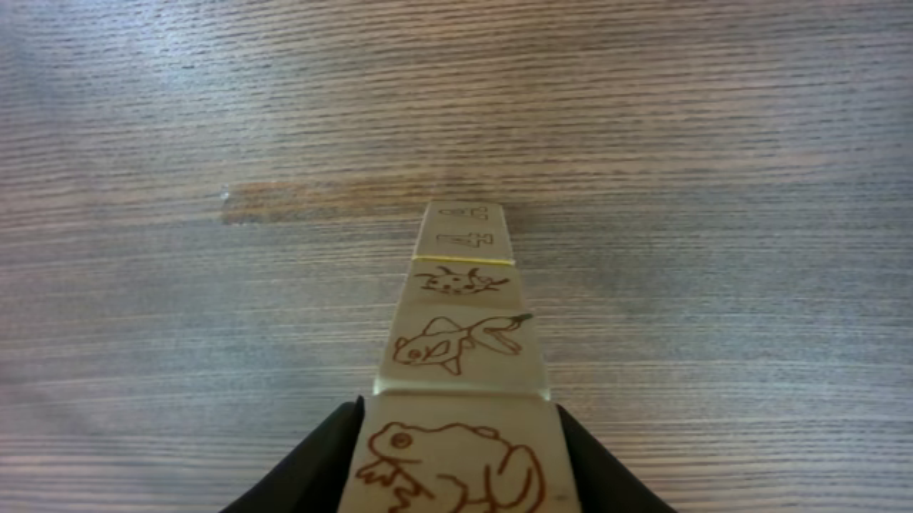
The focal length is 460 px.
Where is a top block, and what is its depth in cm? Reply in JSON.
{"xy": [464, 235], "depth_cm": 14.9}
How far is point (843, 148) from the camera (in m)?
0.174
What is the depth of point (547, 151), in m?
0.179
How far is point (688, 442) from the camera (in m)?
0.233
